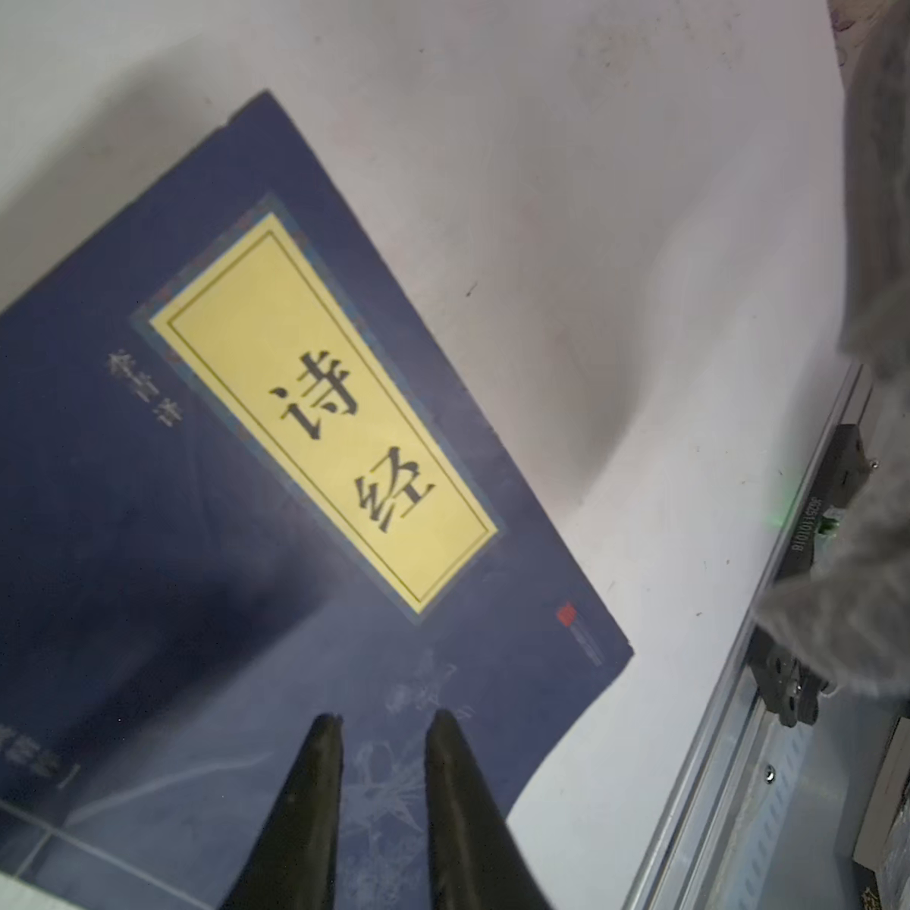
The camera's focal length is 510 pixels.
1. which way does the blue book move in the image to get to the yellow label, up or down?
up
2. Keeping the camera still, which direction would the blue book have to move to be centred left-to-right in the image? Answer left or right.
right
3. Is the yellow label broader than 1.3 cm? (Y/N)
Y.
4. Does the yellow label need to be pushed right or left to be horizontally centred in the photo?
right
